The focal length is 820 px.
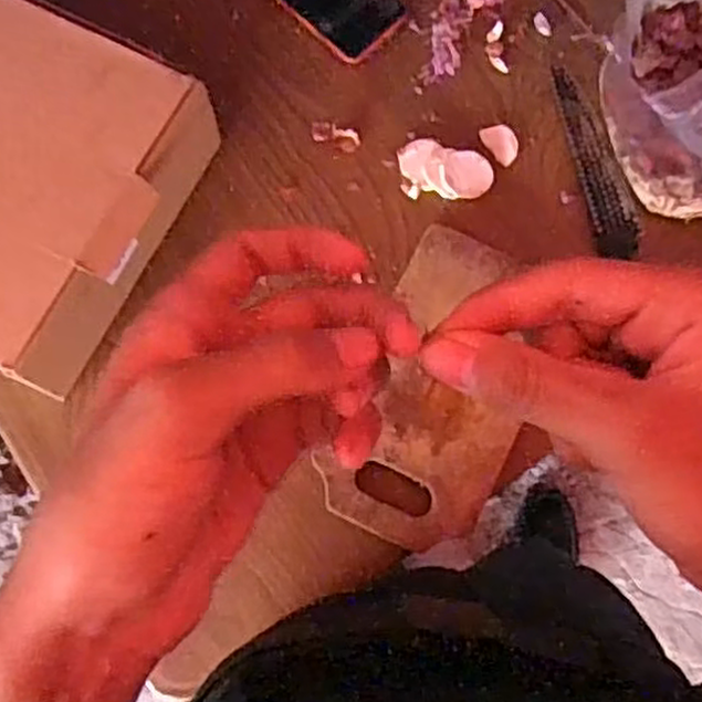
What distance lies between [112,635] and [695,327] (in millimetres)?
175

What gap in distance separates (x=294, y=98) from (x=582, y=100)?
0.845 ft

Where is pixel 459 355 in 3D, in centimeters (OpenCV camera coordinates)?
(3.1, 0.1, 23.4)

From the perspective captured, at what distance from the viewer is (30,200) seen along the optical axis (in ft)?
1.969

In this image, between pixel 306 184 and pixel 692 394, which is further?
pixel 306 184

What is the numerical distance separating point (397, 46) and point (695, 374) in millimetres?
593

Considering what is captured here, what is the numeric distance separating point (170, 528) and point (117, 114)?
0.478 meters

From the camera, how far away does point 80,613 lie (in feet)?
0.681

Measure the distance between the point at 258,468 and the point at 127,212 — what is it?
15.63 inches

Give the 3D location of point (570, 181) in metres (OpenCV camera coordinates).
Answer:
(0.193, -0.148, 0.714)

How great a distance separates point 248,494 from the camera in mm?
252

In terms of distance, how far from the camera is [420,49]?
0.738m

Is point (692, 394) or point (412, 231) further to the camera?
point (412, 231)

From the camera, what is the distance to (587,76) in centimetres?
73.2

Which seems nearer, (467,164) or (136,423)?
(136,423)

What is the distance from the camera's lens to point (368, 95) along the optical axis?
0.731 m

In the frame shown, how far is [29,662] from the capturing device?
20.8 cm

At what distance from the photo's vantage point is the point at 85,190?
1.966 ft

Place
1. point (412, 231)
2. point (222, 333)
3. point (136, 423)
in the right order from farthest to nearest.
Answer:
point (412, 231)
point (222, 333)
point (136, 423)

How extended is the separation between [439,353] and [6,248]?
453mm

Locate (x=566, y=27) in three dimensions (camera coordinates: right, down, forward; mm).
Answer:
(199, -300, 749)

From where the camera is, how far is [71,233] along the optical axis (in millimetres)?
589

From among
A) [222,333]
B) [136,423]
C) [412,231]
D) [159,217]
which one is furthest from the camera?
[412,231]
